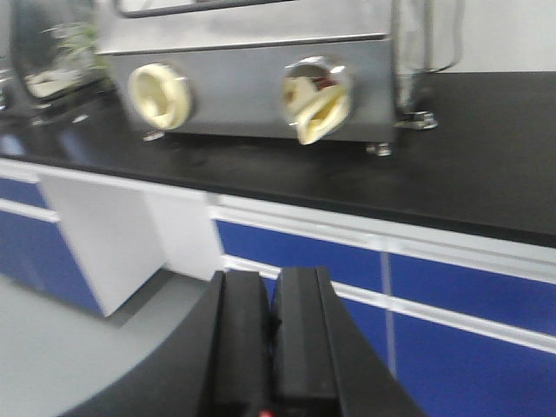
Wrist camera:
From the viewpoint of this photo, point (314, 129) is 80.3 cm away.
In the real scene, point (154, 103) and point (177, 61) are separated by 12.3 cm, point to point.
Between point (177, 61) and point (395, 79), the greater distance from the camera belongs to point (177, 61).
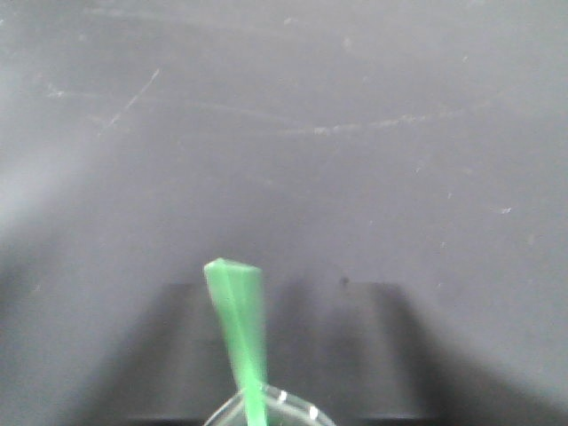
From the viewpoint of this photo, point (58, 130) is 23.0 cm away.
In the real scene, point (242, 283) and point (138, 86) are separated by 13.0 cm, point to point.
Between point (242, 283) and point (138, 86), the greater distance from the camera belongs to point (138, 86).
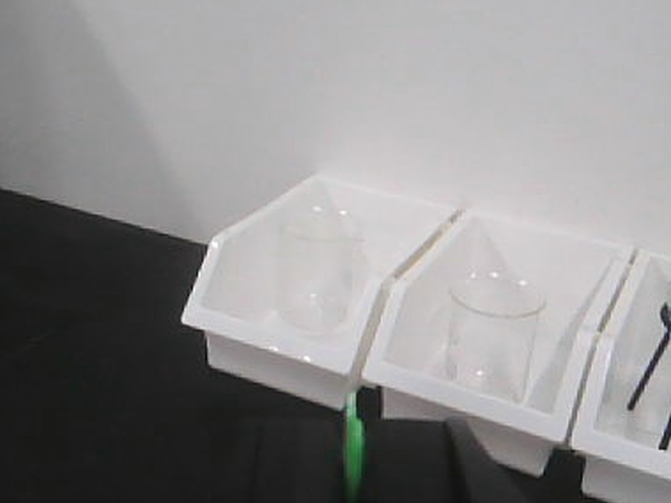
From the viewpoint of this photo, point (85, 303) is 83.3 cm away.
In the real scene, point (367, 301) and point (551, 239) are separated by 21.1 cm, point to point.
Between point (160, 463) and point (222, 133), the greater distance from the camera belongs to point (222, 133).
